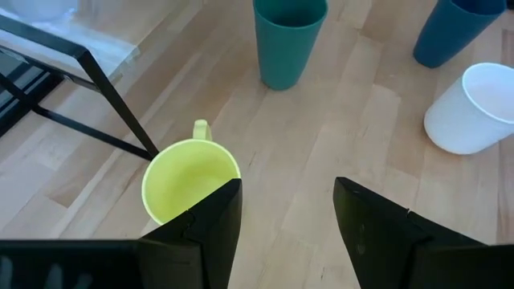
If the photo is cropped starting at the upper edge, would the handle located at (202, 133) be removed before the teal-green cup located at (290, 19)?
No
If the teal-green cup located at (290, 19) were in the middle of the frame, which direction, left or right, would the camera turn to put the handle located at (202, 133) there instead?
Left
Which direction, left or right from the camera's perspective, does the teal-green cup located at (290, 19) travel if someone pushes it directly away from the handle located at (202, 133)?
Right
